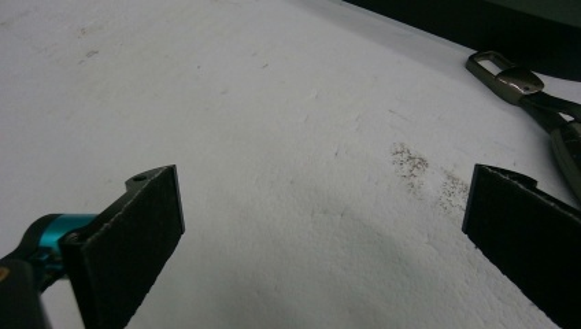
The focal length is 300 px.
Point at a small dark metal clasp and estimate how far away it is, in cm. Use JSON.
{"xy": [515, 82], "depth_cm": 16.1}
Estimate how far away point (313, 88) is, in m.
0.178
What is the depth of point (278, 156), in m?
0.153
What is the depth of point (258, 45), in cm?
20.3
